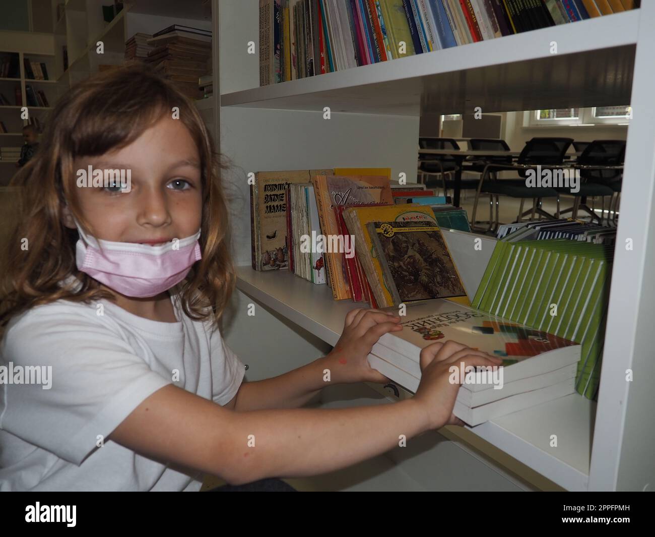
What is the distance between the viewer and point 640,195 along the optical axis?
0.46 metres

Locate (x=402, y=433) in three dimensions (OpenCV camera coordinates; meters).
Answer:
(0.09, 0.20, 0.63)

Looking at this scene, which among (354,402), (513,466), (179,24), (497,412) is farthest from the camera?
(179,24)

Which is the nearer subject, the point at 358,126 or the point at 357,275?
the point at 357,275

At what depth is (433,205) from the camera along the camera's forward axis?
1.24 metres

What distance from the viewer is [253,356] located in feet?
4.77

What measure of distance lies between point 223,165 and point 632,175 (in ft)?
3.23

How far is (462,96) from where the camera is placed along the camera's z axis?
3.24 feet

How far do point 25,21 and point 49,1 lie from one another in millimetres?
470

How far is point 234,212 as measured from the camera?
138 centimetres

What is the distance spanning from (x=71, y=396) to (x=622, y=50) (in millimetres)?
715

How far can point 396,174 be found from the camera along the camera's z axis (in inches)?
61.0

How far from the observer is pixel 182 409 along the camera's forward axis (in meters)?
0.61

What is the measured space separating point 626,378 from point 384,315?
393 millimetres

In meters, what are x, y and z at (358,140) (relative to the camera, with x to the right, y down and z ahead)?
(0.09, -0.37, 1.49)

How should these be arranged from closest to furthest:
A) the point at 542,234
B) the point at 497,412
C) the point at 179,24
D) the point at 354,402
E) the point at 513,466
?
the point at 497,412, the point at 542,234, the point at 513,466, the point at 354,402, the point at 179,24

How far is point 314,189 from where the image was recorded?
118 centimetres

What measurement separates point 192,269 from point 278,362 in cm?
52

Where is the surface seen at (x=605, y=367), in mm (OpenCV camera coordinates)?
(278, 99, 514)

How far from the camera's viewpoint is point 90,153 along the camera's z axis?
757 millimetres

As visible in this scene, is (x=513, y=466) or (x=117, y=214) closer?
(x=117, y=214)

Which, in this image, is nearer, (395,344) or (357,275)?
(395,344)

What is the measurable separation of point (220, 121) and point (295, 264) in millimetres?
409
